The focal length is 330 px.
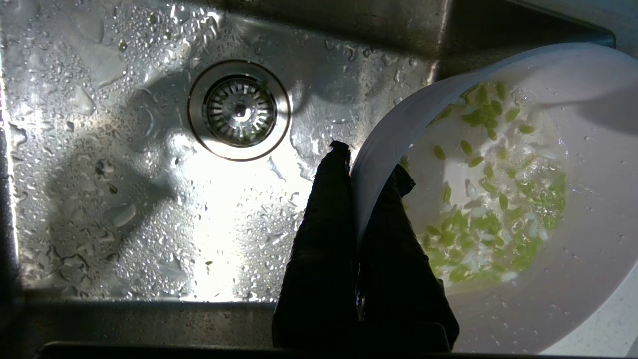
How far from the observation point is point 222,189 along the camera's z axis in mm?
408

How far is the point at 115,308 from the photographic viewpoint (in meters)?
0.423

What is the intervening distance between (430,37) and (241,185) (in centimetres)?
29.1

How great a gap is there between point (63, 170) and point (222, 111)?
0.192 meters

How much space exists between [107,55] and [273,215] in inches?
10.12

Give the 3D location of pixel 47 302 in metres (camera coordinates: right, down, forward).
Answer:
(-0.342, 0.148, 0.406)

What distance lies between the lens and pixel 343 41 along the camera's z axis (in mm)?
378

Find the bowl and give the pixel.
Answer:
[573, 278]

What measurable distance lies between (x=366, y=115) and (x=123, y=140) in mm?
288

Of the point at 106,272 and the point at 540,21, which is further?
the point at 106,272

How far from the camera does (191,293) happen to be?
0.446m

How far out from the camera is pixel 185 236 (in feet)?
1.373

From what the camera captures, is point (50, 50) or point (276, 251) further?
point (276, 251)

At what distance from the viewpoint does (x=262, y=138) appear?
0.397 meters

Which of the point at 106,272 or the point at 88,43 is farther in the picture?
the point at 106,272

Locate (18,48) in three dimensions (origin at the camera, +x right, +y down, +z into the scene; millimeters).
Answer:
(-299, -137, 321)

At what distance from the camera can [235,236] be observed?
431 millimetres

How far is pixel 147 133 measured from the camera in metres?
0.371
